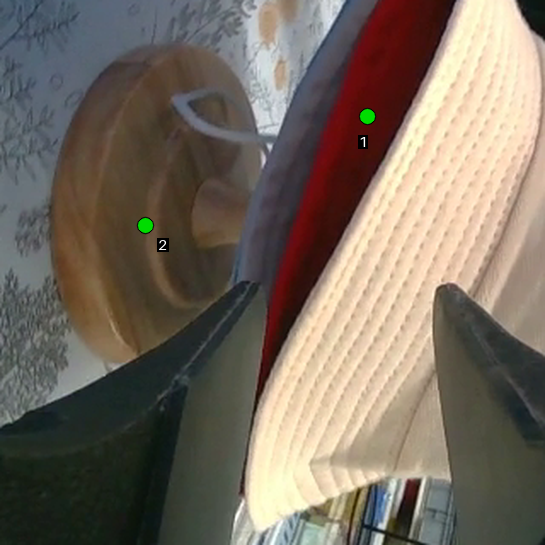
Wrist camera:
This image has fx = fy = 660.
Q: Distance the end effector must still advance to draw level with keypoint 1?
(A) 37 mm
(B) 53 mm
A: B
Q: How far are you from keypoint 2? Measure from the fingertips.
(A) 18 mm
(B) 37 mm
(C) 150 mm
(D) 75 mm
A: C
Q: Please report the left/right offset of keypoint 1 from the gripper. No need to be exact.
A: 5 mm right
